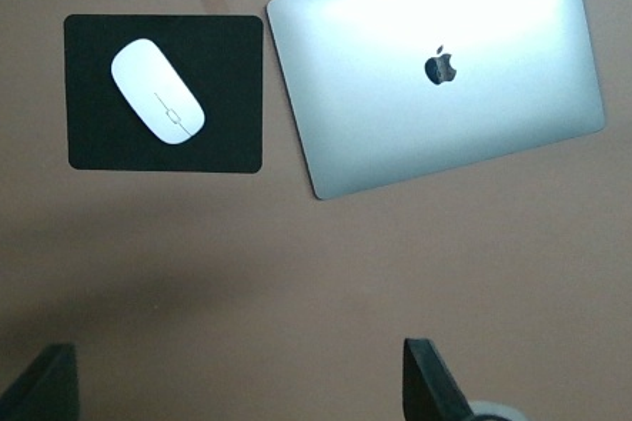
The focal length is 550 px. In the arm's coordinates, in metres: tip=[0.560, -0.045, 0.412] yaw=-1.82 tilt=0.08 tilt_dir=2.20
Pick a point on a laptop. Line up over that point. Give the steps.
Laptop: pixel (447, 60)
Going straight down, the gripper lands at: (289, 144)
Gap right in the image ~ 0.159 m
Gap up in the image ~ 0.083 m
Image right, in the arm's axes = (cos(yaw), sin(yaw)) = (cos(-1.82), sin(-1.82)) = (-0.247, -0.969)
Image up, in the arm's axes = (-sin(yaw), cos(yaw)) = (0.969, -0.247)
Move = gap right * image right + gap up * image up = 0.159 * (-0.247, -0.969) + 0.083 * (0.969, -0.247) = (0.041, -0.175) m
Goal = tip + move = (0.560, -0.045) + (0.041, -0.175) = (0.601, -0.220) m
Length of the move = sqrt(0.041**2 + (-0.175)**2) = 0.180 m
Lined up already (within 0.02 m)? 0.180 >= 0.02, so no
